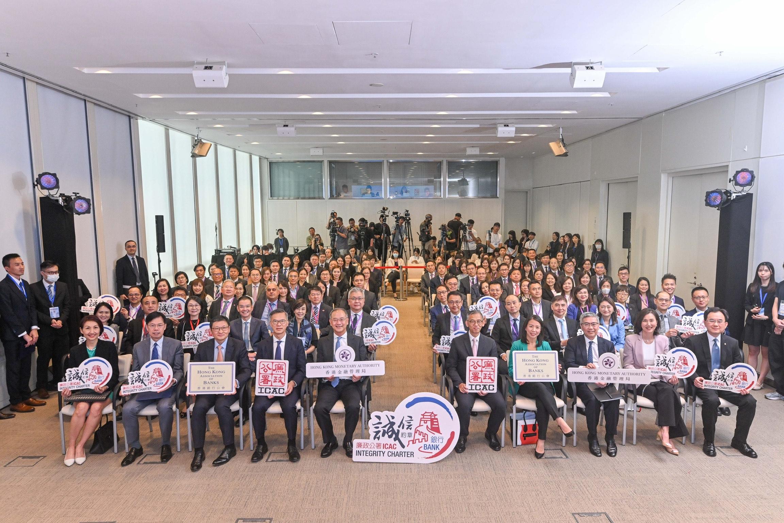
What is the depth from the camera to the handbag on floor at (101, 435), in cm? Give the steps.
Opposite edges: (108, 420), (100, 454)
Physical size across the line of sight ≈ 31.6 cm
Size in pixels = √((108 - 100)² + (454 - 420)²) = 35 px
Focal length ≈ 490 px
Depth = focal length · physical size / size in pixels = 490 · 31.6 / 35 = 442.4 cm
